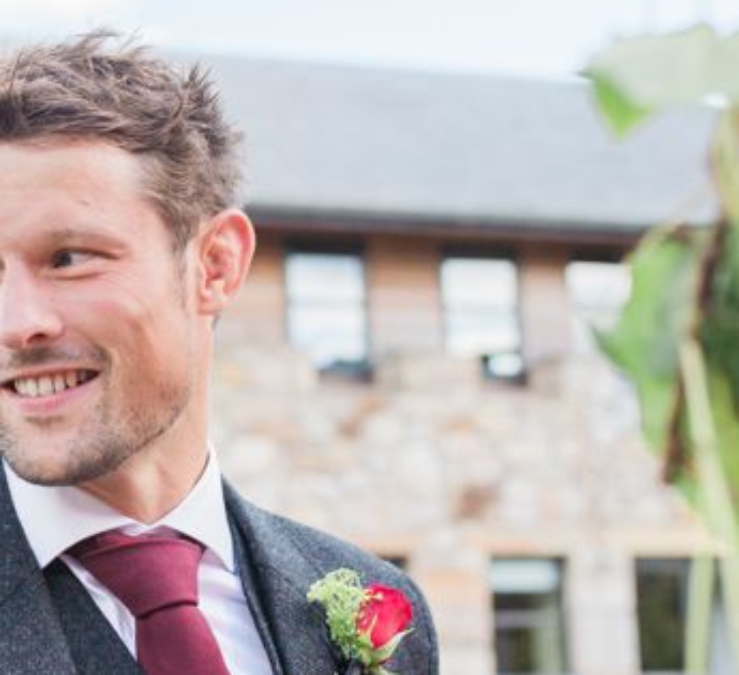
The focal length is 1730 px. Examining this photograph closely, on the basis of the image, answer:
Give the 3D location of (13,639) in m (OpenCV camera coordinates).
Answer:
(-0.37, 0.32, 1.81)

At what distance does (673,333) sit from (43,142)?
129 centimetres

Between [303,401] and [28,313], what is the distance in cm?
1365

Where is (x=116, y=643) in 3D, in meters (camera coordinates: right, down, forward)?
(-0.28, 0.34, 1.90)

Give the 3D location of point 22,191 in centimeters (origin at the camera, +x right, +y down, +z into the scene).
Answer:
(-36, -15, 178)

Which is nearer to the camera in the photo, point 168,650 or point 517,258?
point 168,650

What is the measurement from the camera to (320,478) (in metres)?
15.4

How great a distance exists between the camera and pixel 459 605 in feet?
50.5

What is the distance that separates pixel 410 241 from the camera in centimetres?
1637

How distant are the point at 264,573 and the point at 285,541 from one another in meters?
0.14

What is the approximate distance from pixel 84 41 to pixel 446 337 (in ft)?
46.6

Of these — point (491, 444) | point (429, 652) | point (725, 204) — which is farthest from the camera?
point (491, 444)

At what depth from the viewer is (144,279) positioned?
1872mm

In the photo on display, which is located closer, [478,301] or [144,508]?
[144,508]

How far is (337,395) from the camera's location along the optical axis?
15.6 m

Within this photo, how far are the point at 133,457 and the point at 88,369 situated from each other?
177mm

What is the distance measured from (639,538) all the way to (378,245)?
145 inches

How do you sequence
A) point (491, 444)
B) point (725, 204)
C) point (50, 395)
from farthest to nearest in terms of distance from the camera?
point (491, 444)
point (50, 395)
point (725, 204)

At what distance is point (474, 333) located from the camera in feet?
53.7

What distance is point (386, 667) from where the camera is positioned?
218cm

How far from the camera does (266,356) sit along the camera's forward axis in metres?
15.3

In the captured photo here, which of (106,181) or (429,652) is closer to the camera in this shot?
(106,181)

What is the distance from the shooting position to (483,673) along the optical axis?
49.2 ft
